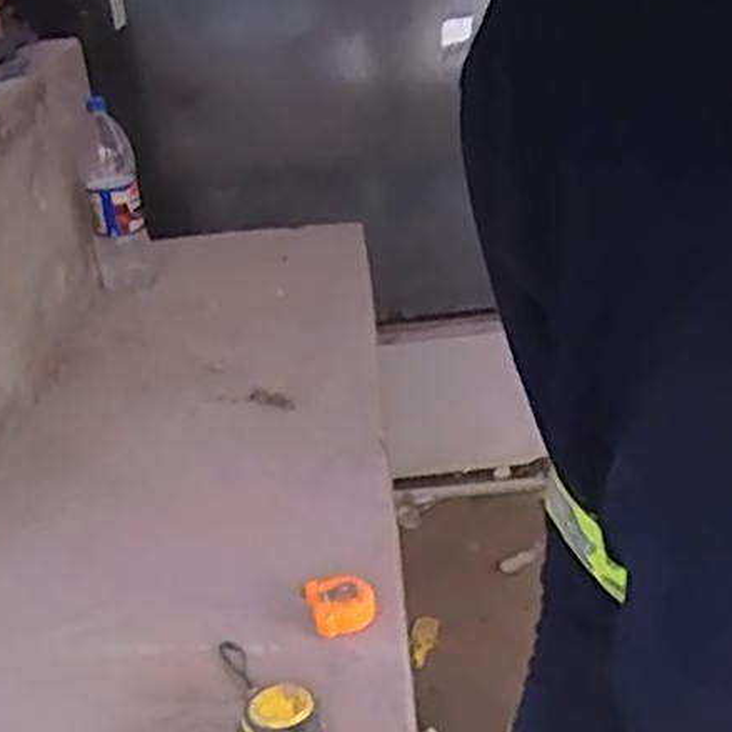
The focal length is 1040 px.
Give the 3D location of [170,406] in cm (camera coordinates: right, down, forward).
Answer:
(-26.9, 5.5, 142.9)

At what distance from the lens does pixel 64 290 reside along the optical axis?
1706 millimetres

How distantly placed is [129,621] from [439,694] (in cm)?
106.9

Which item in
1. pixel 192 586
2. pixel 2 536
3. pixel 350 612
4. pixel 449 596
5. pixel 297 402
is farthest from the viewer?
pixel 449 596

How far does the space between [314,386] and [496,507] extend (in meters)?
1.186

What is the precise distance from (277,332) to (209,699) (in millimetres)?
823

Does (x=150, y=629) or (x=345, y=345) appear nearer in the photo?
(x=150, y=629)

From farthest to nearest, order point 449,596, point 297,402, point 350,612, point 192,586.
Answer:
point 449,596 > point 297,402 > point 192,586 > point 350,612

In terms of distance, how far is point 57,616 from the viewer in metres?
1.039

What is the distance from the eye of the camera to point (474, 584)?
7.347 feet

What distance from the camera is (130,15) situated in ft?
7.231

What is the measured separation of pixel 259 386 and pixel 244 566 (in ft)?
1.417

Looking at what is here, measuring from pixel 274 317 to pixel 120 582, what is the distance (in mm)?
723

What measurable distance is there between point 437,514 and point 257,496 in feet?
4.554

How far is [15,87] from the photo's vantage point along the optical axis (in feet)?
5.082

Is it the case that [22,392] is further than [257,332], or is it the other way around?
[257,332]

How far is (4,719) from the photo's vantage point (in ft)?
2.994

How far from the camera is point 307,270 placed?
6.373 ft

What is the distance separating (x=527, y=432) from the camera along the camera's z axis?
264.9 cm

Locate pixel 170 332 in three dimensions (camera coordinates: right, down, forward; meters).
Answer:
(-0.318, -0.054, 1.686)

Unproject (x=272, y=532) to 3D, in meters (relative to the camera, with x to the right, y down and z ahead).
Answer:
(-0.101, 0.180, 1.133)

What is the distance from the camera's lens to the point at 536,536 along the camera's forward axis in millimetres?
2396

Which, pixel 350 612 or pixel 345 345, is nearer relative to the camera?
pixel 350 612
